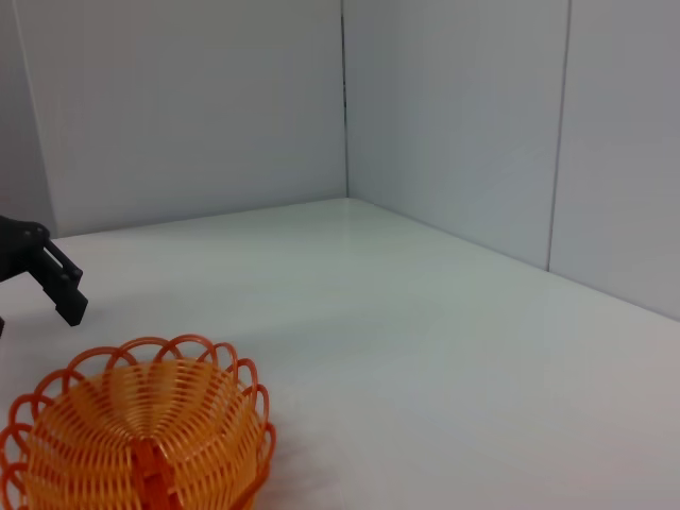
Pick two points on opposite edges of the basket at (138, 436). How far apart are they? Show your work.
Actual size ≈ 12.8 cm
Edge pixels: (9, 422), (270, 422)
Size in the image = 270 - 9 = 261 px
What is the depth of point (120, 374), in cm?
37.7
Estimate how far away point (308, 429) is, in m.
0.377
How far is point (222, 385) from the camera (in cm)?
35.8
